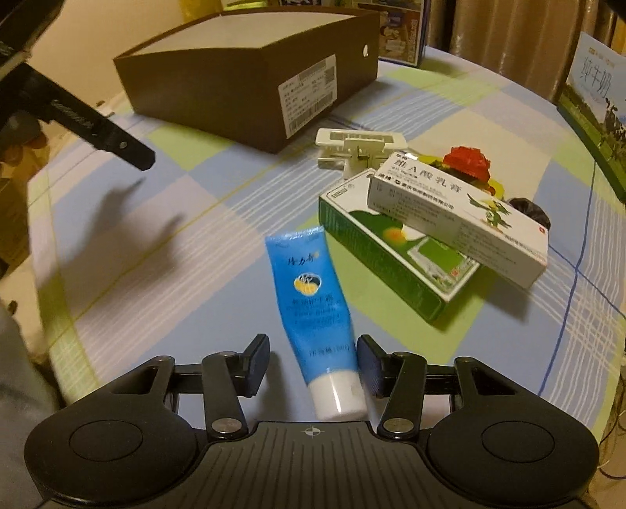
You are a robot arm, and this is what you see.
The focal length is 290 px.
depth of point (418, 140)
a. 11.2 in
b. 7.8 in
a.
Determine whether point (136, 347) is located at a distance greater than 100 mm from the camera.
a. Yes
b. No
a.
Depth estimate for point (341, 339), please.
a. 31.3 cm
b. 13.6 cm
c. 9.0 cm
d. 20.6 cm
b.
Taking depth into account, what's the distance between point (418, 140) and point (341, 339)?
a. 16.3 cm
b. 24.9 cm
b.
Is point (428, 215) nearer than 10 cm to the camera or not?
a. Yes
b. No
b.
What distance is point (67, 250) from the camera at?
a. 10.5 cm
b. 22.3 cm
b.
